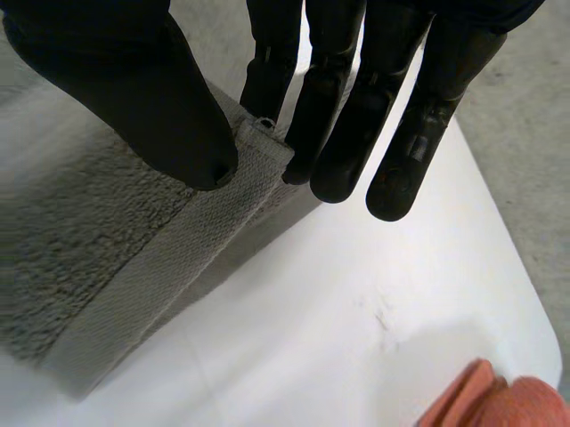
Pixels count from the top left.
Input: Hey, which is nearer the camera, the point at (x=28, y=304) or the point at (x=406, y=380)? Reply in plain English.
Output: The point at (x=28, y=304) is in front.
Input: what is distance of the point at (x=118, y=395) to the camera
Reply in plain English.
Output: I'd say 16.3 cm.
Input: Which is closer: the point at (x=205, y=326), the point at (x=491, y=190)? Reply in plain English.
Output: The point at (x=205, y=326) is closest.
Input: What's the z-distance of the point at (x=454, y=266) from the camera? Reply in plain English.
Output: About 40.1 cm from the camera.
